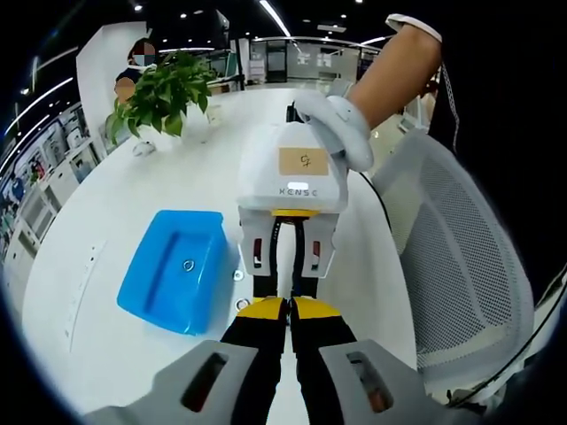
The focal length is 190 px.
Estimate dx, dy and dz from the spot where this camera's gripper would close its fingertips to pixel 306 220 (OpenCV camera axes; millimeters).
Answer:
(13, -52, 41)

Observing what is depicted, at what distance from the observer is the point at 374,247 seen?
0.881 ft

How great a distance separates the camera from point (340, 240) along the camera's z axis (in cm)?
28.0

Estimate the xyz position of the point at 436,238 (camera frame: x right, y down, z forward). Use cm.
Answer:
(24.6, 4.3, 23.4)

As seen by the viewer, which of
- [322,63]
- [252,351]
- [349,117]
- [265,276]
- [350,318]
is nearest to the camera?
[252,351]

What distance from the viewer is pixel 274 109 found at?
2.661 feet

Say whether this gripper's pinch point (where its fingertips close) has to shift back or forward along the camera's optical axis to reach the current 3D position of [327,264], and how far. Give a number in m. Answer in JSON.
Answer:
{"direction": "forward", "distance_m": 0.046}

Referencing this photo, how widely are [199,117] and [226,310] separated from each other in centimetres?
93.1

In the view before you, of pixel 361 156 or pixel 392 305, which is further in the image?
pixel 392 305

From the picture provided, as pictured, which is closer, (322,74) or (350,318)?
(350,318)

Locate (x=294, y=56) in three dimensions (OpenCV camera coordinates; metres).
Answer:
(0.228, -4.735, 4.191)

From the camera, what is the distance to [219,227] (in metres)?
0.243

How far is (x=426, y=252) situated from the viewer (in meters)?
0.245

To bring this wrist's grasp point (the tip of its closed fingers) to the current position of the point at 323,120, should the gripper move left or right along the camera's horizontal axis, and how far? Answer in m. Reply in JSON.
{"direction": "right", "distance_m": 0.018}

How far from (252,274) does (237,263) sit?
102mm

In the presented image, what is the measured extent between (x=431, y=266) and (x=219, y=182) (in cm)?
43.9

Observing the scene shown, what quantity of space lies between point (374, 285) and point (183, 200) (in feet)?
1.243

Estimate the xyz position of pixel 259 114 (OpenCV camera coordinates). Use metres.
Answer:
(-0.124, -0.438, 0.748)

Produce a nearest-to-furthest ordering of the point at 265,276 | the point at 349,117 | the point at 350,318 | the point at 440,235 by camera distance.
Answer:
the point at 349,117, the point at 265,276, the point at 350,318, the point at 440,235

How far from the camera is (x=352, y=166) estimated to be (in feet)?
0.365

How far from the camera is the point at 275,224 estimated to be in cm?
15.7

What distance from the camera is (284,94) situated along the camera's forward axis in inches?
44.91

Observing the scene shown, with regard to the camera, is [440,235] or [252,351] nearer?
[252,351]

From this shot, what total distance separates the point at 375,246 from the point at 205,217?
260 mm

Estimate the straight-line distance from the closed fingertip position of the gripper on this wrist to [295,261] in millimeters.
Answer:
53

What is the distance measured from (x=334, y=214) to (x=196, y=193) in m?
0.315

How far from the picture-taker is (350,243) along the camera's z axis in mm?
275
